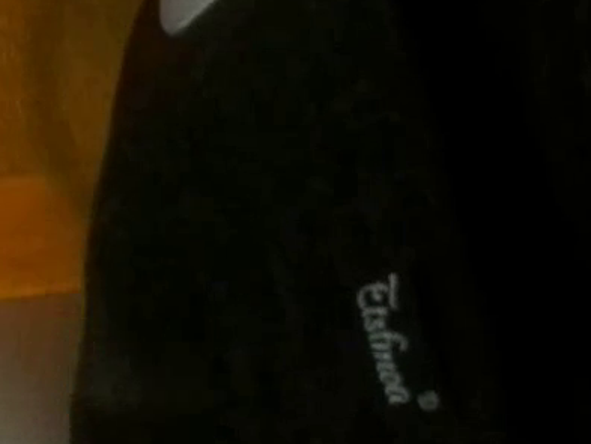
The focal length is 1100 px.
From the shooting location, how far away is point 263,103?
0.572ft

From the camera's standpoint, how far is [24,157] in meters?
0.293

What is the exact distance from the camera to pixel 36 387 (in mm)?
325

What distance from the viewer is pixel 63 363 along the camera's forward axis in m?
0.315

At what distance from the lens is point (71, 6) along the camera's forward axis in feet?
1.044
